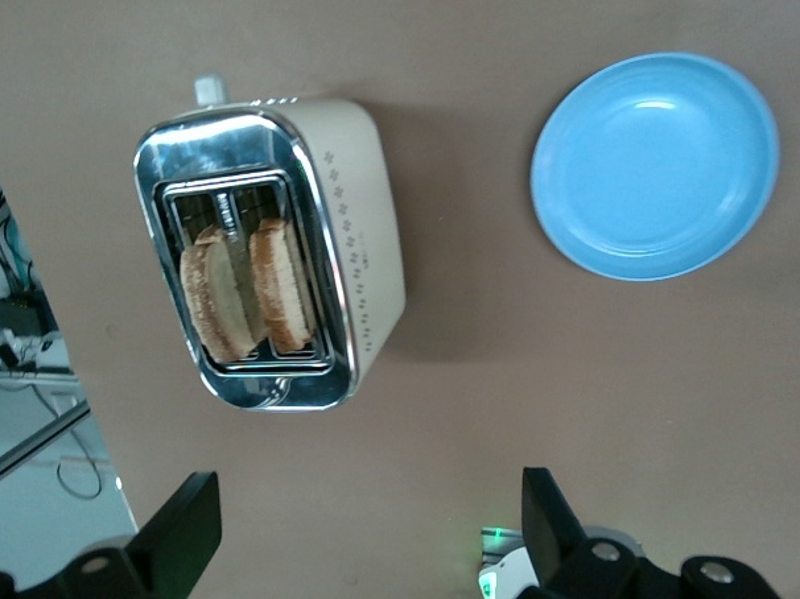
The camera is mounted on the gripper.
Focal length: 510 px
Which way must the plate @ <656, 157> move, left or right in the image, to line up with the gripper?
left

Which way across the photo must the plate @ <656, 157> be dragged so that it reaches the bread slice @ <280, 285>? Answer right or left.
left

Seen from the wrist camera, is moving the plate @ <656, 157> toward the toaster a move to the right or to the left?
left

